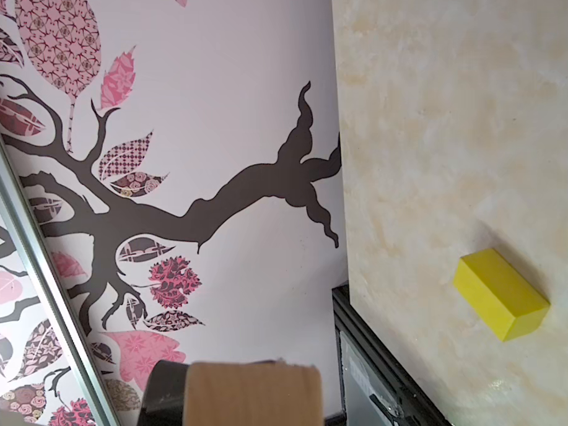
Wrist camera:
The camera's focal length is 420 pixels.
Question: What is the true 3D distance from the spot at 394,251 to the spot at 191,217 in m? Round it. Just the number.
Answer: 0.30

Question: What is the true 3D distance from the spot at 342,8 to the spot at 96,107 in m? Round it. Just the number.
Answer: 0.32

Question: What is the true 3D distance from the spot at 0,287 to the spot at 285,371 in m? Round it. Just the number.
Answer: 0.63

